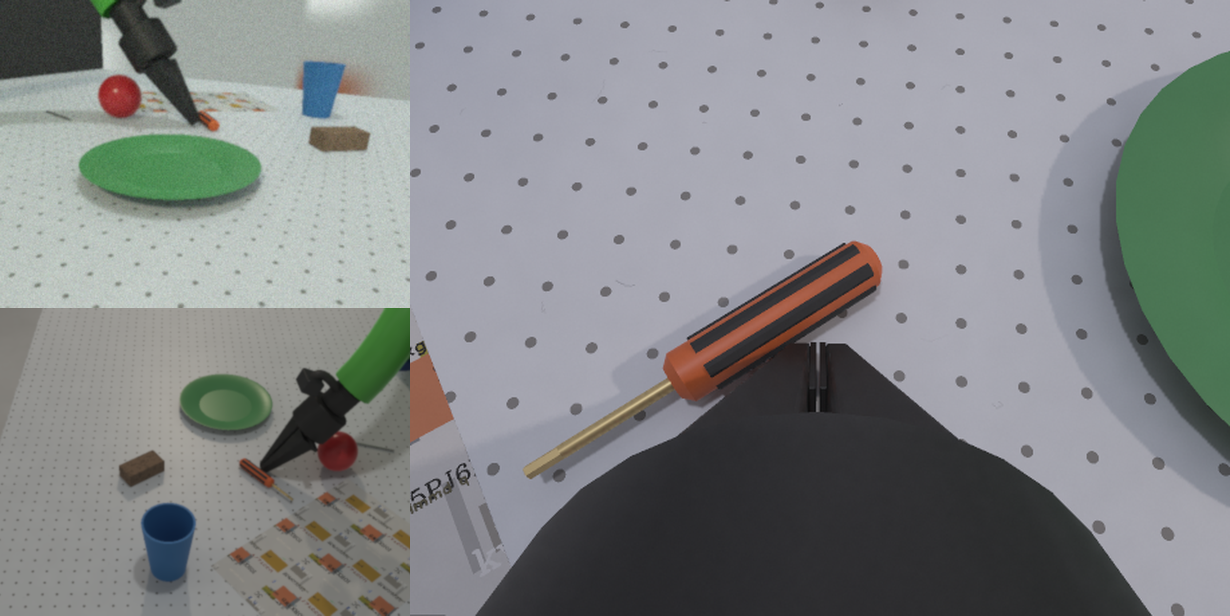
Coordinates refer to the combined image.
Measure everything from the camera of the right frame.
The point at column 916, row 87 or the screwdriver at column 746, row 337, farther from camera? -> point at column 916, row 87
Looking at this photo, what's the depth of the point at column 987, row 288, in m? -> 0.181
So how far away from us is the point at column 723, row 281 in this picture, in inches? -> 7.1
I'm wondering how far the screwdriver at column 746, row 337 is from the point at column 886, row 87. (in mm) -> 117
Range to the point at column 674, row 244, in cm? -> 18.5
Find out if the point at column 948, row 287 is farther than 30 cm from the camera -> No.
